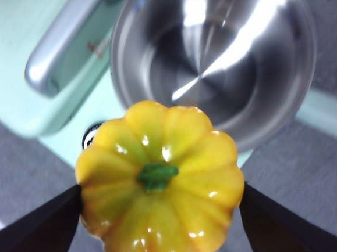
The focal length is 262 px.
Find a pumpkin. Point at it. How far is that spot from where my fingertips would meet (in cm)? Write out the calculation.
Where the fingertips would meet: pixel (161, 192), depth ≈ 12.3 cm
Pumpkin: pixel (159, 180), depth ≈ 10.3 cm
Ahead = object depth - fingertip depth = 10.3 - 12.3 = -2.0 cm
Right of the fingertips ≈ -0.1 cm
Down from the fingertips ≈ -0.9 cm
Total distance = √(ahead² + right² + down²) = √((-2.0)² + (-0.1)² + (-0.9)²) = 2.2 cm
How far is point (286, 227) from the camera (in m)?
0.082
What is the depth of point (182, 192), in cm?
10.2
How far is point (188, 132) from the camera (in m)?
0.111
